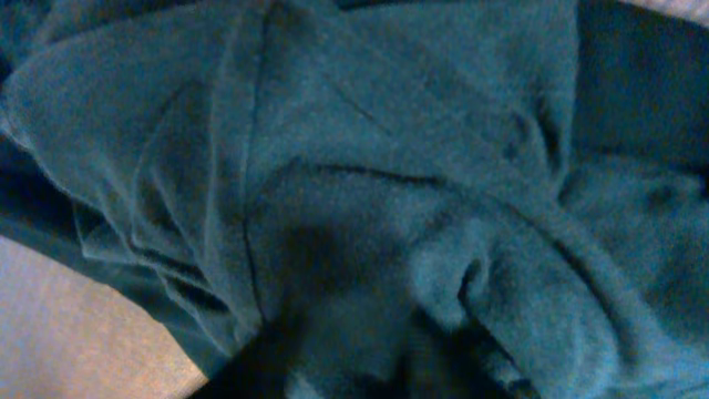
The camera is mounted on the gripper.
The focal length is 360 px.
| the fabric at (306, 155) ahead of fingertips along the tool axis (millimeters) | 35 |
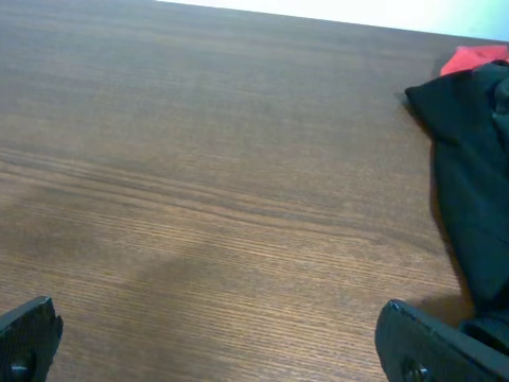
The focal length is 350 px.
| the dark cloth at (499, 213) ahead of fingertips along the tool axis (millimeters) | 163 |
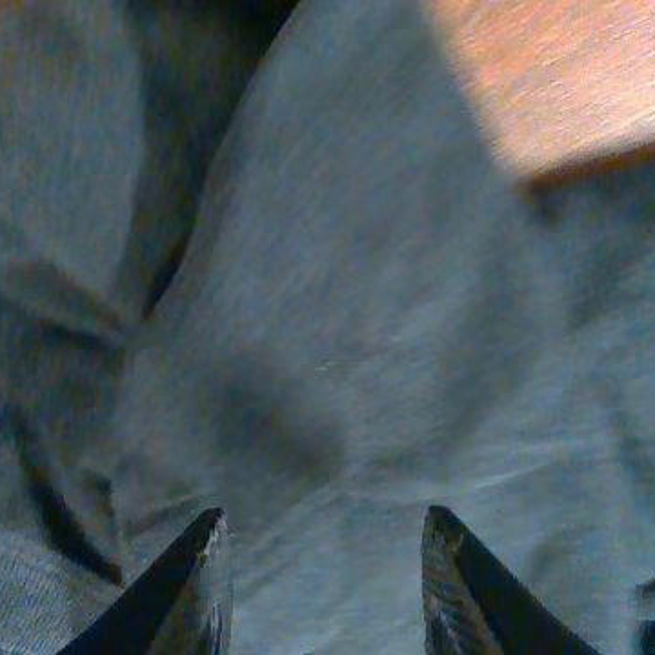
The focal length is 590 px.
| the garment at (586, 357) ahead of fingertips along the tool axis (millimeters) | 56 |
